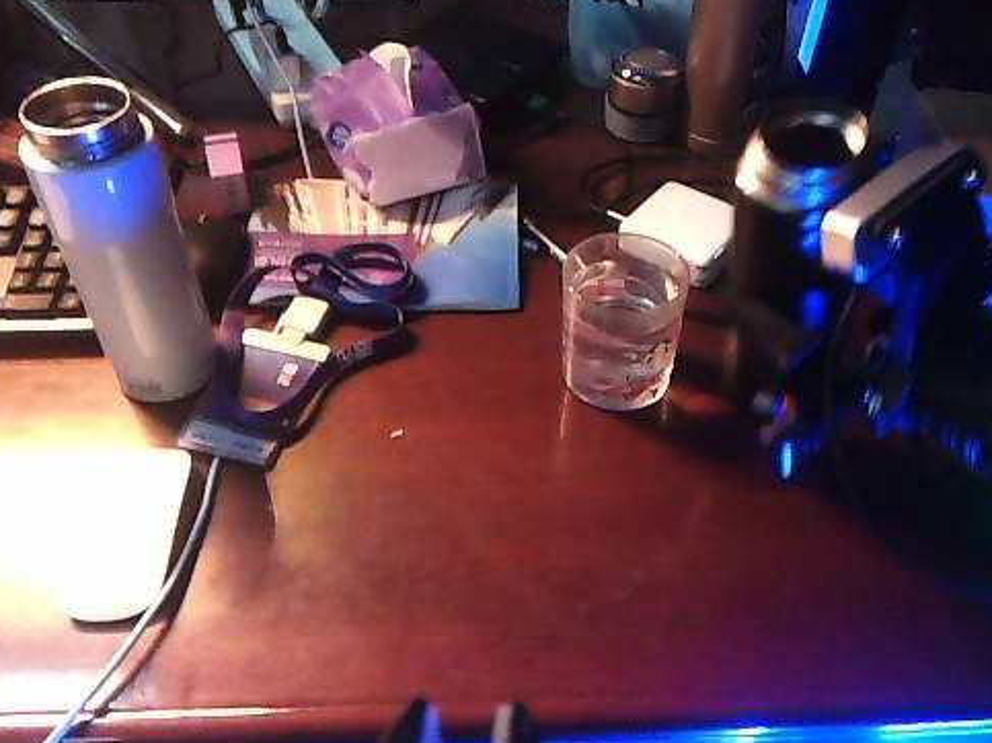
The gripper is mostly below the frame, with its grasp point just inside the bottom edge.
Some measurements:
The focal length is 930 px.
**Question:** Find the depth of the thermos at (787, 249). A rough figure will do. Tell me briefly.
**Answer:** Its depth is about 424 mm.

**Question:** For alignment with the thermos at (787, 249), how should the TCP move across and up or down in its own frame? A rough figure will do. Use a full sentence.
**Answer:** It's 111 mm to the right and 89 mm down in the gripper's frame.

